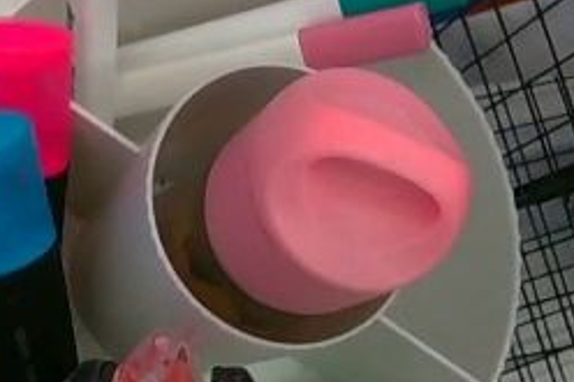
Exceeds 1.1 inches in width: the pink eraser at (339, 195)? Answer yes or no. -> yes
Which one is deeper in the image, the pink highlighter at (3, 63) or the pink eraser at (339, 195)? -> pink highlighter
